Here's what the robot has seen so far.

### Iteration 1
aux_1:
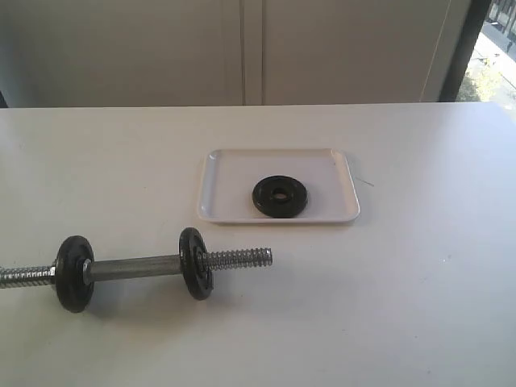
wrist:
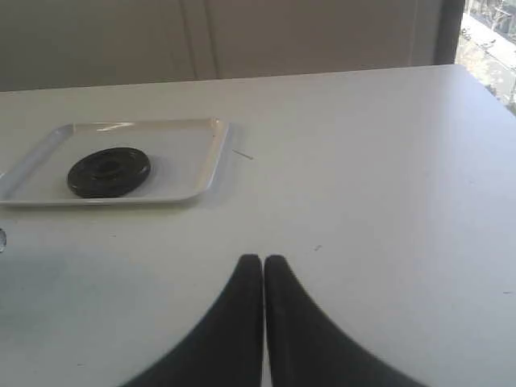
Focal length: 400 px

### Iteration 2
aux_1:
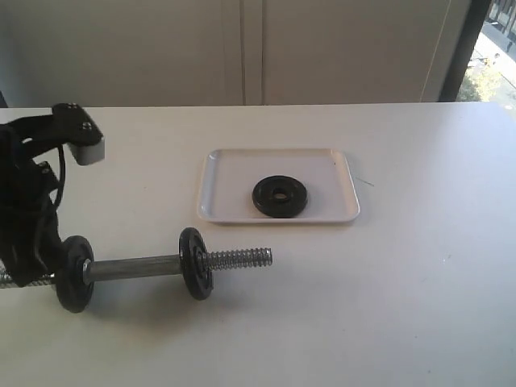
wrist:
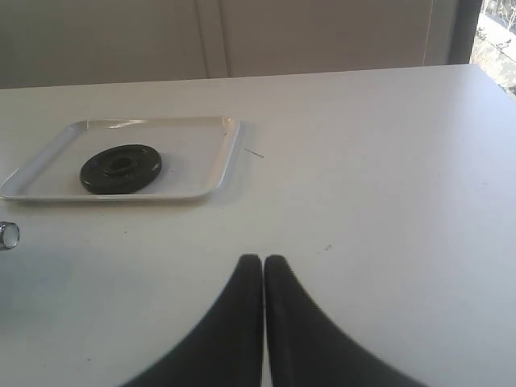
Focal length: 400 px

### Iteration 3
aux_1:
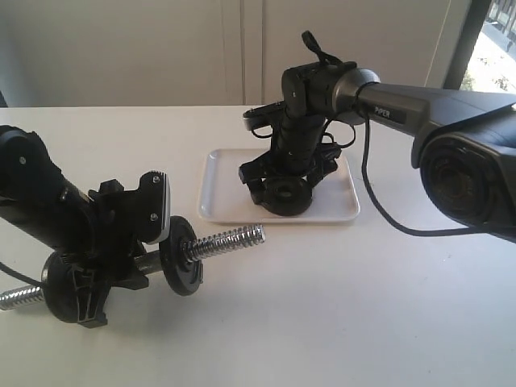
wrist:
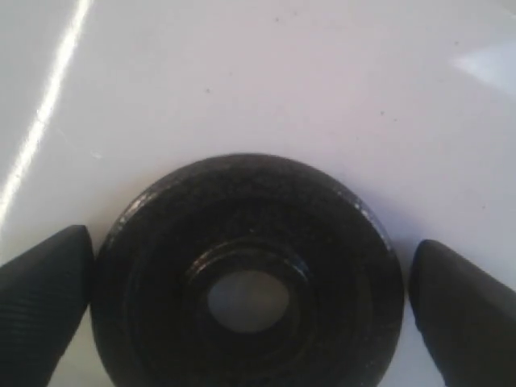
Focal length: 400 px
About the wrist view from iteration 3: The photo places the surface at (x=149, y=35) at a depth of 12.3 cm.
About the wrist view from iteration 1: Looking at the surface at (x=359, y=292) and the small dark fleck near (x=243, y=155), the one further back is the small dark fleck near (x=243, y=155).
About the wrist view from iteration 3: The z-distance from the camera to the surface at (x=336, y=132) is 12.6 cm.
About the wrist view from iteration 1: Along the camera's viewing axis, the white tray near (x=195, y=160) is 51.6 cm out.
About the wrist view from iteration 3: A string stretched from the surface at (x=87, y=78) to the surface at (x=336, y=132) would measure 8.0 cm.
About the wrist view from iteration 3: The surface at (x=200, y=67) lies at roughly 12.4 cm from the camera.
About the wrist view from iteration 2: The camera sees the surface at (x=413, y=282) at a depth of 32.9 cm.
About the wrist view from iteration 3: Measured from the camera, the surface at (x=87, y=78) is 12.5 cm away.
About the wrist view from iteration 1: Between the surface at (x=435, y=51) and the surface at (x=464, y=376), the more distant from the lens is the surface at (x=435, y=51).
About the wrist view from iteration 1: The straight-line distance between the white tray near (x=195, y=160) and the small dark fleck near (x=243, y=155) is 6.3 cm.
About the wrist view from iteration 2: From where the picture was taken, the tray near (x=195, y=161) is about 51.4 cm away.
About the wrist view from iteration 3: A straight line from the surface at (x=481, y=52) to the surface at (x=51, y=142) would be 13.7 cm long.
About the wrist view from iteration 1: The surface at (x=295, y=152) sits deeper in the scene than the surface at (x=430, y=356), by 24.1 cm.
